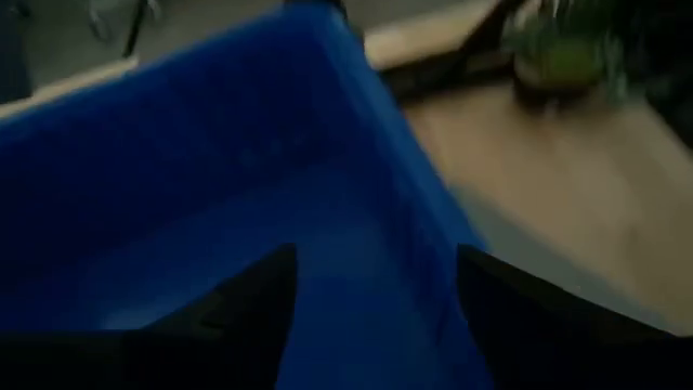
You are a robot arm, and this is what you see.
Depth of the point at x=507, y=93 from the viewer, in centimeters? About 46.8 cm.
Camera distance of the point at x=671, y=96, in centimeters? About 39.6 cm.
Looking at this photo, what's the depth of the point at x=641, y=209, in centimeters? About 35.4 cm.
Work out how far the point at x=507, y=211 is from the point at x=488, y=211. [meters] About 0.019 m.
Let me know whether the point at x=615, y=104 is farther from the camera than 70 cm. No.
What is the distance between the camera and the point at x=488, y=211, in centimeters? About 39.5 cm.
